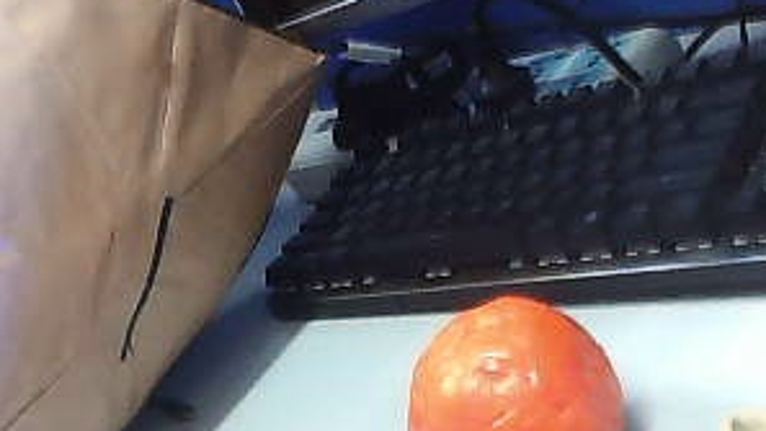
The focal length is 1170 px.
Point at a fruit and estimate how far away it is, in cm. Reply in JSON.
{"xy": [514, 370], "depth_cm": 39.5}
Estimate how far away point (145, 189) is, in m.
0.534
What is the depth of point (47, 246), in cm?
49.2
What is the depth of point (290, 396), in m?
0.592
